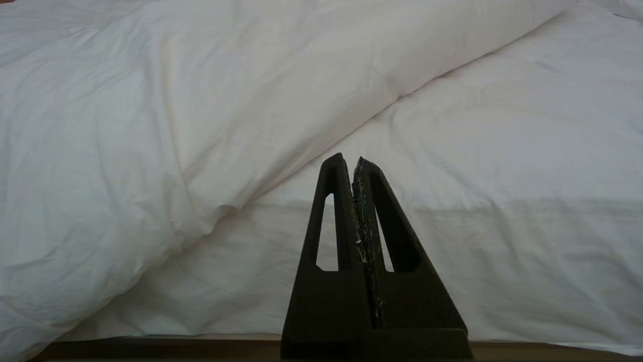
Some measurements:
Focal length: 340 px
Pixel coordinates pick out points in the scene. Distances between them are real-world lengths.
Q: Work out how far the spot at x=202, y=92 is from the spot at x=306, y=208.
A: 15.6 cm
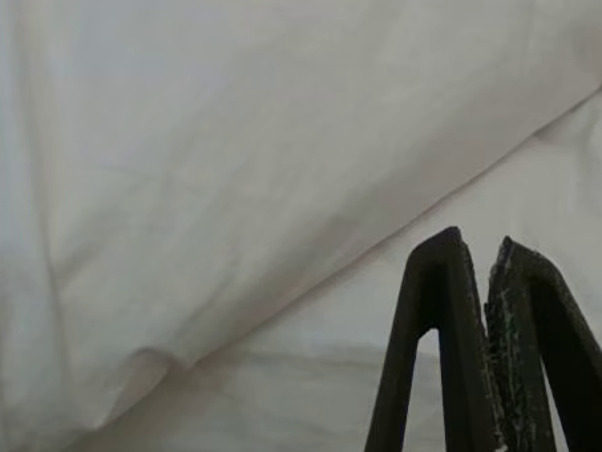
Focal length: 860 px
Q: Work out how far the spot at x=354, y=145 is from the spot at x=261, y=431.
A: 12.8 cm
